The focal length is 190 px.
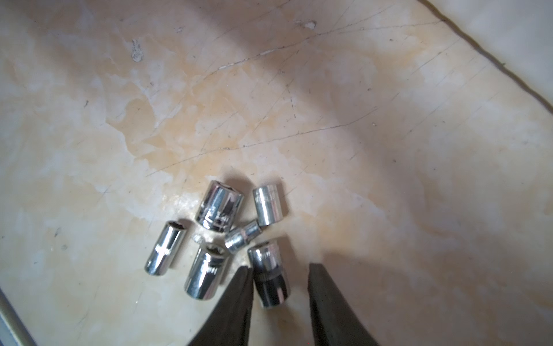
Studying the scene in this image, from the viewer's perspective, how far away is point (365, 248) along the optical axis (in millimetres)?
108

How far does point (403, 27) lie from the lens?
0.404 ft

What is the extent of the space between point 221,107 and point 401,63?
116 millimetres

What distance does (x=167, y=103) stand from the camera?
128 millimetres

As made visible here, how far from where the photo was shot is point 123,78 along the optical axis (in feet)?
0.434

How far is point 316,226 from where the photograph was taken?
0.111 m

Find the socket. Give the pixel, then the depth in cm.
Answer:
(268, 279), 9.8 cm

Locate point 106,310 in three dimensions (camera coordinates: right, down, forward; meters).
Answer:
(-0.100, 0.076, 0.113)

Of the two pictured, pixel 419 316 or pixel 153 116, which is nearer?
pixel 419 316

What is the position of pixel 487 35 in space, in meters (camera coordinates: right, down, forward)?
(0.115, -0.069, 0.106)

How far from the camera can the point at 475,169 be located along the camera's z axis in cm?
10.9

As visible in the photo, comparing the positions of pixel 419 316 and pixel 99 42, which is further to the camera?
pixel 99 42

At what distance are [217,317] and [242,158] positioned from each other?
0.076 meters

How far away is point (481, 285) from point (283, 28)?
0.179 metres

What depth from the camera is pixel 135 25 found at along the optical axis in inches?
5.40

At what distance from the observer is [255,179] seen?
0.117 meters

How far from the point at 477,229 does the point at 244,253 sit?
12.8cm
